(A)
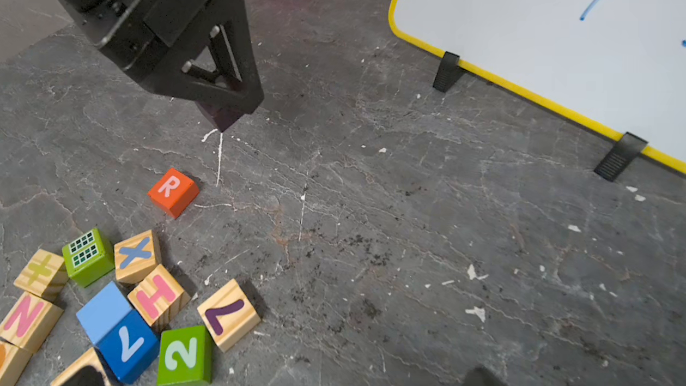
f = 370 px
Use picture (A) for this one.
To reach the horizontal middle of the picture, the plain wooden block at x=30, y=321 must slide right.
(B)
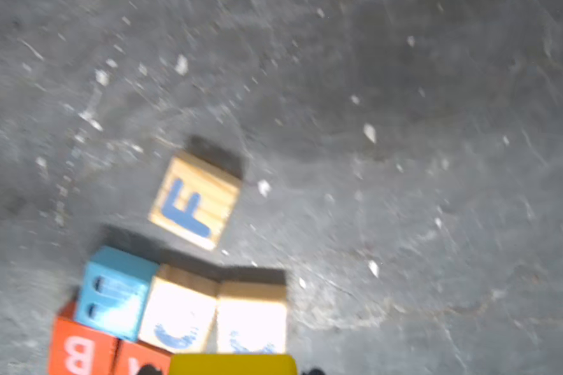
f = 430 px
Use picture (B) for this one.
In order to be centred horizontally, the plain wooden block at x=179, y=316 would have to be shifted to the right.
